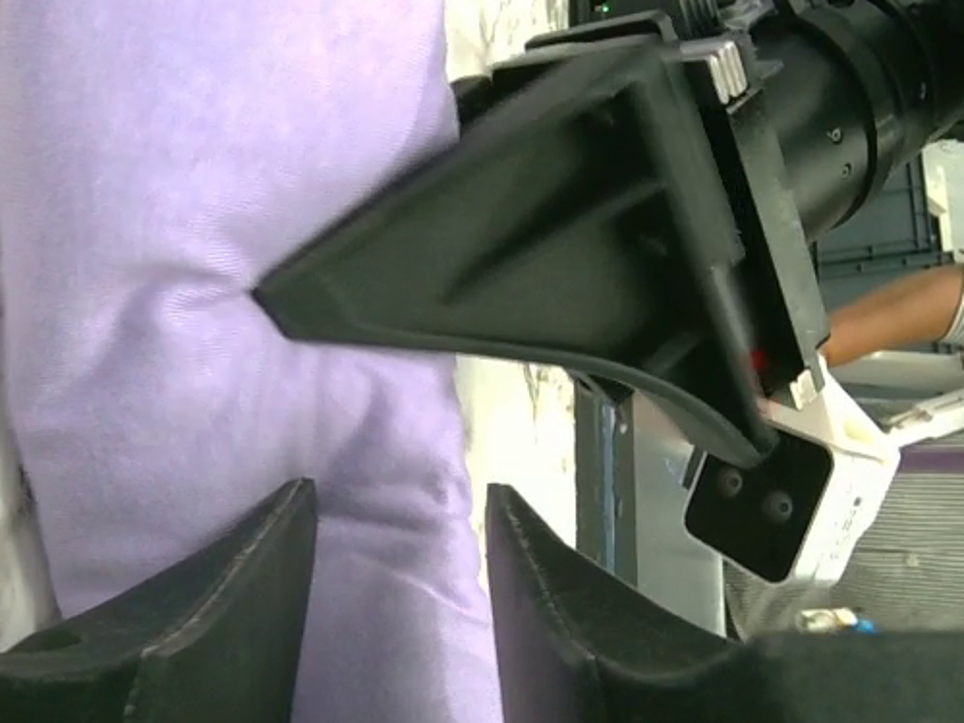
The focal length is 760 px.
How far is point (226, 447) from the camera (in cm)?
12.7
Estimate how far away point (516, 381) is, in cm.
33.3
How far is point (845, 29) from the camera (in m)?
0.172
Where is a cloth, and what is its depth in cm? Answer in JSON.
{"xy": [203, 93], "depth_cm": 11.5}
